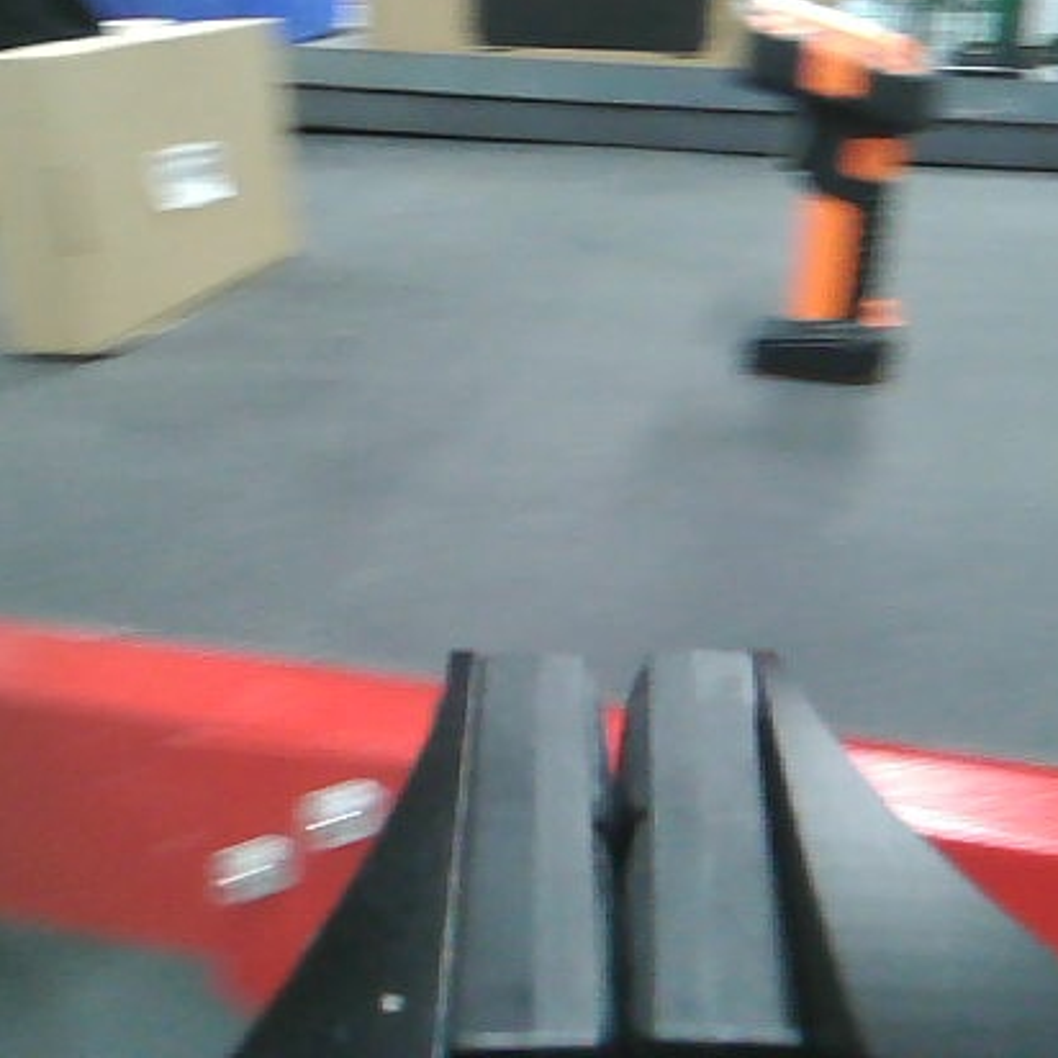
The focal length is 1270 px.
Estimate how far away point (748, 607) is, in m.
0.42
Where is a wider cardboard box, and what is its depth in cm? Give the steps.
Location: (119, 160)
Edge pixels: (101, 37), (149, 329)
Size in the image = √((149 − 101)² + (329 − 37)²) = 296 px
Physical size ≈ 14.6 cm
Depth = focal length × physical size / size in the image = 1270 × 14.6 / 296 = 62.6 cm
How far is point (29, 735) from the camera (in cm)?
36.7
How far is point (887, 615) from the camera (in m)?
0.42
